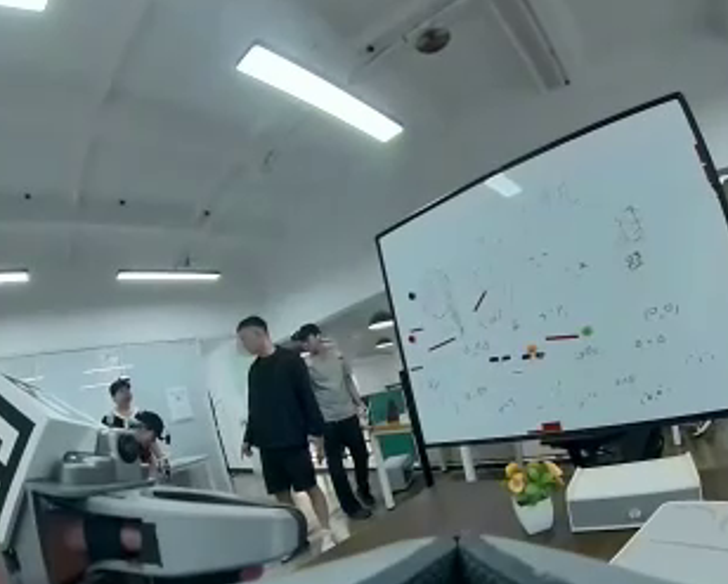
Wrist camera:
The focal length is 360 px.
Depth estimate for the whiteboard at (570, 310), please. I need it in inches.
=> 35.8
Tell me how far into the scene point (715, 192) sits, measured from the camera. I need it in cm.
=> 63.2
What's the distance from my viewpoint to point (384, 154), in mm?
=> 4074
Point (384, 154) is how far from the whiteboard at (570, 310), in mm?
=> 3567
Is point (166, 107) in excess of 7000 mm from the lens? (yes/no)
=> No.
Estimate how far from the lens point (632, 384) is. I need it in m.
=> 0.757
